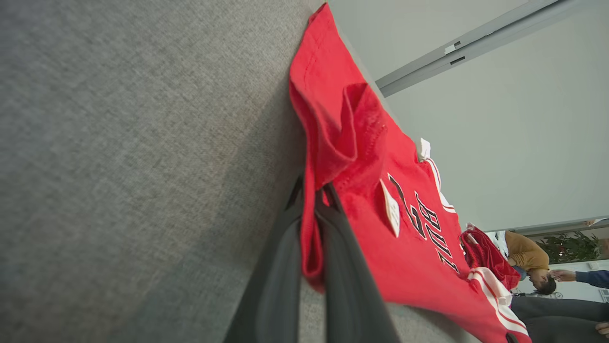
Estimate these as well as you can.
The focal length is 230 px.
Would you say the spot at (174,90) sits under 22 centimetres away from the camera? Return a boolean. True
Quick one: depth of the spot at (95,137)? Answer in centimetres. 7.0
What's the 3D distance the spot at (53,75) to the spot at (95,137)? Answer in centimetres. 2.1
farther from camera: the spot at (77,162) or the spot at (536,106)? spot at (536,106)
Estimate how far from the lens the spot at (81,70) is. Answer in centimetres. 7.0
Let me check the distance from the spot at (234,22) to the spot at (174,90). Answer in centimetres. 6.3
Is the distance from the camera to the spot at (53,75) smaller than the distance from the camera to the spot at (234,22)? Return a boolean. True
